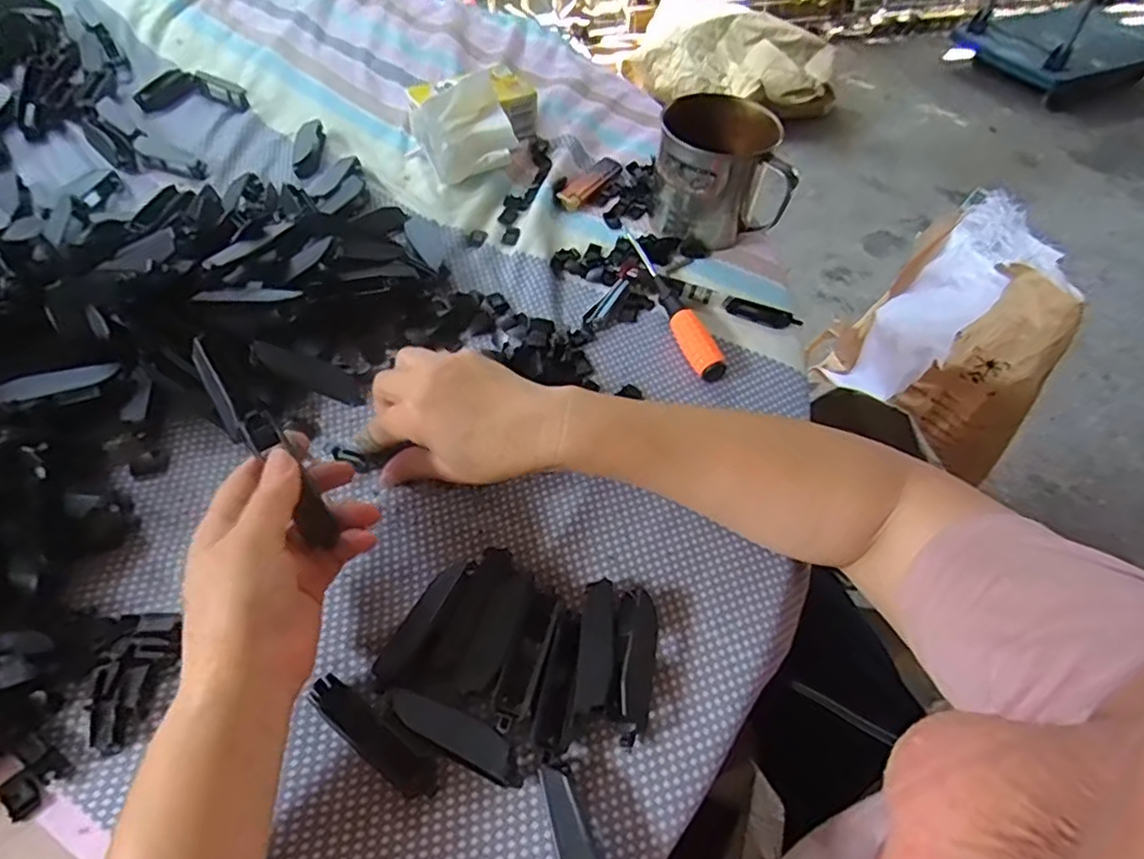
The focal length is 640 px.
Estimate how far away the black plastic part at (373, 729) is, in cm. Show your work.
Edge pixels: (314, 683), (435, 792)
Real size ≈ 7.8 cm
Apparent size = √((435 − 314)² + (792 − 683)²) = 163 px
Depth = focal length × real size / apparent size = 640 × 7.8 / 163 = 30.6 cm
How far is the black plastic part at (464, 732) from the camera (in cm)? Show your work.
Edge pixels: (389, 702), (521, 776)
Real size ≈ 7.3 cm
Apparent size = √((521 − 389)² + (776 − 702)²) = 151 px
Depth = focal length × real size / apparent size = 640 × 7.3 / 151 = 30.9 cm
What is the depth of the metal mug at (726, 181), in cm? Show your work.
Edge pixels: (716, 93), (716, 251)
Real size ≈ 12.9 cm
Apparent size = 251 − 93 = 158 px
Depth = focal length × real size / apparent size = 640 × 12.9 / 158 = 52.3 cm
